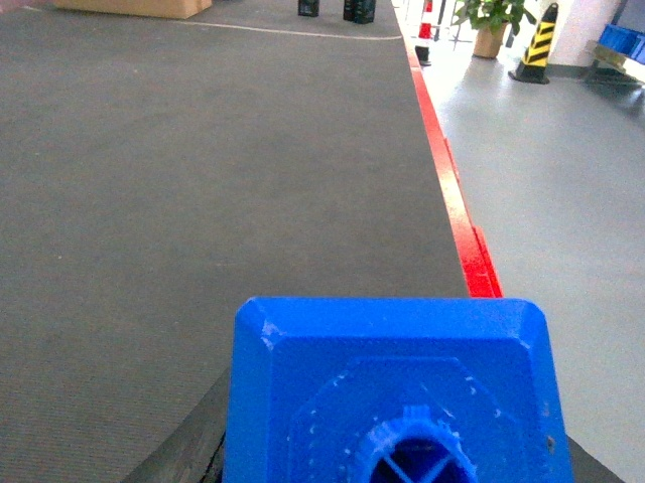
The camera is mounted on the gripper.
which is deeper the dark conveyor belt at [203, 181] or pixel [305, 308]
dark conveyor belt at [203, 181]
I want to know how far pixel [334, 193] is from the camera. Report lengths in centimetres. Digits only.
57
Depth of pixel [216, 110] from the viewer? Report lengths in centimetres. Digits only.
78
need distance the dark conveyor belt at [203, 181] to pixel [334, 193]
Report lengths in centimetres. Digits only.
18
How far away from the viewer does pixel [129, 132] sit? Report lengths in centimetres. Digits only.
68
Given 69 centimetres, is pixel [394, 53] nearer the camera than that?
no
